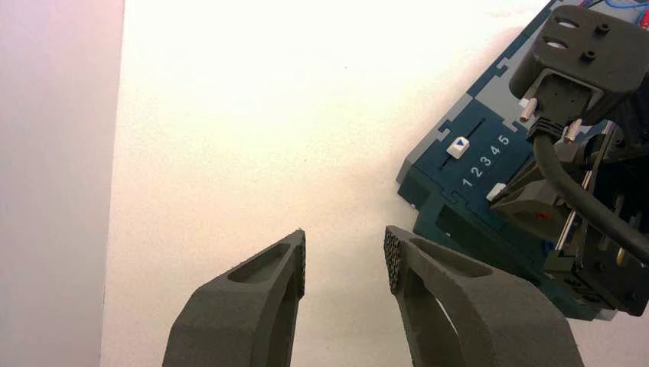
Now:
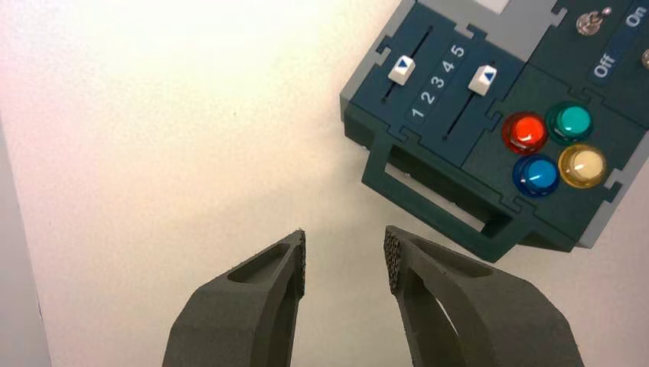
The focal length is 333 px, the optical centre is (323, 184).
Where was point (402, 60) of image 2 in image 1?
[460, 139]
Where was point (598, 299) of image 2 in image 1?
out of view
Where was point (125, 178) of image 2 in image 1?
[202, 197]
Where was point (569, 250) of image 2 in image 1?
[590, 319]
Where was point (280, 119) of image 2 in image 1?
[343, 171]
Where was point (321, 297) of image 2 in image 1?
[355, 333]
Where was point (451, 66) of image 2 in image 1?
[498, 150]
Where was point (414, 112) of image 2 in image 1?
[464, 181]
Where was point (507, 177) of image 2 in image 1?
[538, 247]
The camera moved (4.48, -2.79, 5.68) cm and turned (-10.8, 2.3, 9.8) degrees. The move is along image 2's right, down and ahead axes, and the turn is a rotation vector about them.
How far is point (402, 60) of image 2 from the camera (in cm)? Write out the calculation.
In image 1: (460, 139)
Lens distortion: small
Corrected for the turn = (460, 139) rotated by (10.8, -2.3, -9.8) degrees = (436, 51)
Disparity in x = 436 - 402 = 34 px
Pixels from centre = 436 - 323 = 113 px
Depth = (focal length × move right - pixels from centre × move ahead) / disparity = (333 × 4.48 - 113 × 5.68) / 34 = (1491.84 - 641.84) / 34 = 850 / 34 = 25.0 cm
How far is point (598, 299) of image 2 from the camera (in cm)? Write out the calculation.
In image 1: out of view, so can't triangulate
Depth ≈ 32.0 cm
